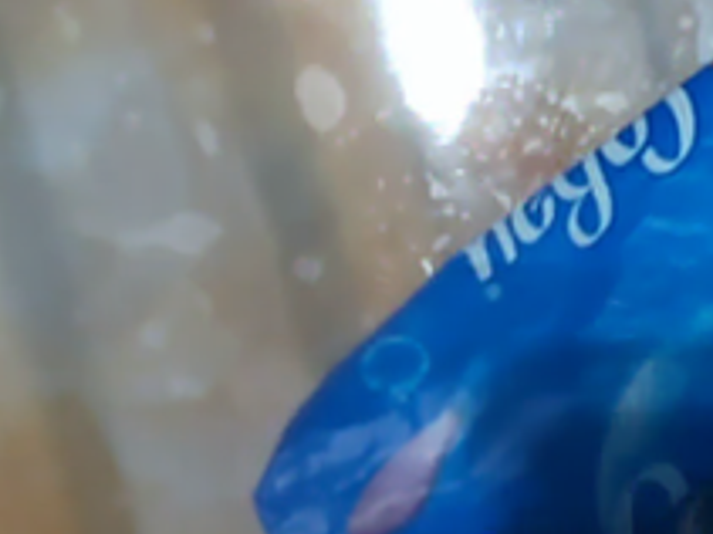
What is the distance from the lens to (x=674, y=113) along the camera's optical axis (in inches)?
9.38

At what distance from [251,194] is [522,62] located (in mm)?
53

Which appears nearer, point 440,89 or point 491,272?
point 491,272

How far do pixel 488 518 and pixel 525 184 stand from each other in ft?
0.218

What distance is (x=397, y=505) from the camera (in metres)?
0.228

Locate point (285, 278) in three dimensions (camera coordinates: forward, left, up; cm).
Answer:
(27.3, 1.2, -0.2)

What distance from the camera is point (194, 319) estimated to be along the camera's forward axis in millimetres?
275

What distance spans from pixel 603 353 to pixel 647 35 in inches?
2.61

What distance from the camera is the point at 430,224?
0.887ft

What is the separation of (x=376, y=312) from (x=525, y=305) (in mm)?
43

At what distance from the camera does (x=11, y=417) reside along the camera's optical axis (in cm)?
27.9

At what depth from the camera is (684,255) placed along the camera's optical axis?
0.232 metres

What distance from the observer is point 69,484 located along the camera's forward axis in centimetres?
27.9

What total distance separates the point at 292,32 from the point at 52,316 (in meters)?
0.064

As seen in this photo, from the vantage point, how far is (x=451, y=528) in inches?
8.97

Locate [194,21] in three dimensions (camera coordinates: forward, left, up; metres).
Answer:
(0.273, 0.028, 0.043)

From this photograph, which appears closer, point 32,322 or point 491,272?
point 491,272

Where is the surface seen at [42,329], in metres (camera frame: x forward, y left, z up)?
(0.278, 0.053, -0.010)

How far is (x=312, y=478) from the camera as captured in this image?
0.751ft

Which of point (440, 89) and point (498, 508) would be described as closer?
point (498, 508)

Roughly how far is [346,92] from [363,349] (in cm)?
5.5
